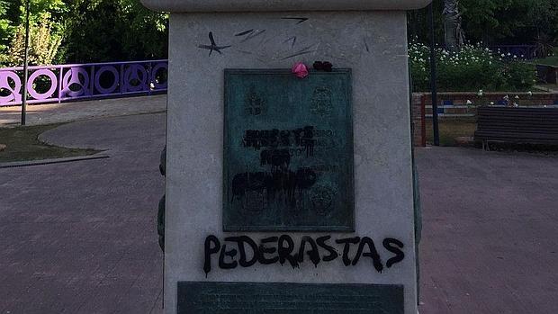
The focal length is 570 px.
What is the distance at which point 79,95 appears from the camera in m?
23.2

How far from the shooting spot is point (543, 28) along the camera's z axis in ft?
147

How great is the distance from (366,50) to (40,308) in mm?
3233

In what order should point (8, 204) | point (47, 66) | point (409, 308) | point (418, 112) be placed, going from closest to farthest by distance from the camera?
point (409, 308) → point (8, 204) → point (418, 112) → point (47, 66)

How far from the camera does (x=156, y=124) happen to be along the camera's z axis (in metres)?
16.8

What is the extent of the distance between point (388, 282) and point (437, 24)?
3017 cm

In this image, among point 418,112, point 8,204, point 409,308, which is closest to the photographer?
point 409,308

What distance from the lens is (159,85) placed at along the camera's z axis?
25.9 m

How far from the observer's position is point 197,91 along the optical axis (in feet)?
10.0

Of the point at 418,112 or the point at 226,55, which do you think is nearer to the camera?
the point at 226,55

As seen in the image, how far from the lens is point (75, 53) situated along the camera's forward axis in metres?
25.1

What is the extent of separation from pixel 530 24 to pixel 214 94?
45.7 metres

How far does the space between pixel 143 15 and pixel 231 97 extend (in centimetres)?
2185

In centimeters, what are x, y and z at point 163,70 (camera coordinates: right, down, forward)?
(-527, -394, 2597)

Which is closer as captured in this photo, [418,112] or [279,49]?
[279,49]

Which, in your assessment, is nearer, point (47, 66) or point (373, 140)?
point (373, 140)

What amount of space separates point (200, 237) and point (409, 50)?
20.9m

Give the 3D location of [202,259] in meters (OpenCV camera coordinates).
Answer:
(-0.41, 0.55, 3.06)

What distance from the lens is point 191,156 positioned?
3059 mm

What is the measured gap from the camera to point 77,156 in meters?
12.1

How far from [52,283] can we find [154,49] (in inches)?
837

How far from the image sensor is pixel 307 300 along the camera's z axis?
303cm

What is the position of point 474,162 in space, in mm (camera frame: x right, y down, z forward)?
(3879, 107, 11297)
